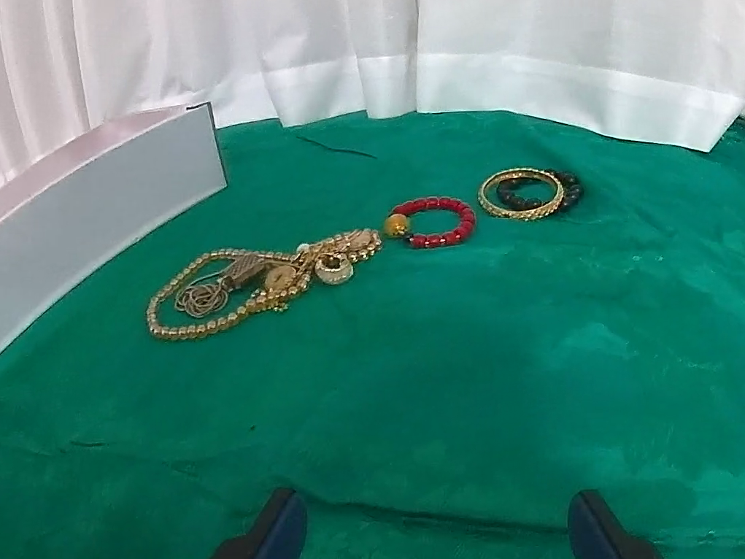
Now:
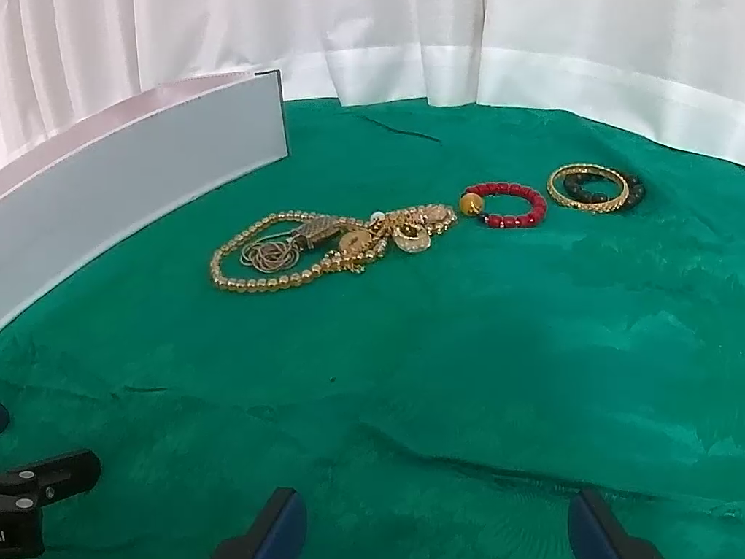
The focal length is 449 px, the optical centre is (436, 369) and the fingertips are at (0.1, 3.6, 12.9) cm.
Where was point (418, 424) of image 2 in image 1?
[328, 469]
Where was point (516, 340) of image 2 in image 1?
[430, 373]
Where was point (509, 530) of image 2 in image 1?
out of view
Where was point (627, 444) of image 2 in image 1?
[543, 476]
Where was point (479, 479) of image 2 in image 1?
[387, 523]
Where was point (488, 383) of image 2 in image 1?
[399, 422]
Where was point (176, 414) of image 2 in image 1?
[113, 468]
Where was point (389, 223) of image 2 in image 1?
[312, 255]
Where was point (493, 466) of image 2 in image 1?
[401, 509]
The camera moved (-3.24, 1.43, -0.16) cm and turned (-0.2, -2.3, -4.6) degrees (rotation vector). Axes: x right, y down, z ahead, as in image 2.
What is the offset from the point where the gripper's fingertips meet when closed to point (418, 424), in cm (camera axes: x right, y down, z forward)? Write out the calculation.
Same point in image 1: (328, 469)
Lens distortion: small
Corrected for the turn = (328, 469) rotated by (0.2, 2.3, 4.6) degrees = (339, 458)
Disparity in x = 339 - 418 = -79 px
Pixels from centre = 339 - 436 = -97 px
Depth = (focal length * move right - pixels from centre * move ahead) / disparity = (449 * (-3.24) - (-97) * (-0.16)) / (-79) = (-1454.76 - 15.52) / (-79) = -1470.28 / (-79) = 18.6 cm
Right of the camera = (x - centre x) * depth / focal length = (418 - 436) * 18.6 / 449 = -0.7 cm
Down from the camera = (y - centre y) * depth / focal length = (424 - 369) * 18.6 / 449 = 2.3 cm
Offset = (right, down, depth) - fingertips = (-0.7, 2.3, 18.6) - (0.1, 3.6, 12.9) = (-0.8, -1.3, 5.7) cm
Between the fingers? no
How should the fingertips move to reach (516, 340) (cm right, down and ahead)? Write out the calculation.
Same point in image 1: (430, 373)
Lens distortion: small
Corrected for the turn = (430, 373) rotated by (0.2, 2.3, 4.6) degrees = (448, 372)
Disparity in x = 448 - 516 = -68 px
Pixels from centre = 448 - 436 = 12 px
Depth = (focal length * move right - pixels from centre * move ahead) / disparity = (449 * (-3.24) - 12 * (-0.16)) / (-68) = (-1454.76 - (-1.92)) / (-68) = -1452.84 / (-68) = 21.4 cm
Right of the camera = (x - centre x) * depth / focal length = (516 - 436) * 21.4 / 449 = 3.8 cm
Down from the camera = (y - centre y) * depth / focal length = (340 - 369) * 21.4 / 449 = -1.4 cm
Offset = (right, down, depth) - fingertips = (3.8, -1.4, 21.4) - (0.1, 3.6, 12.9) = (3.7, -5.0, 8.5) cm
Between the fingers? no
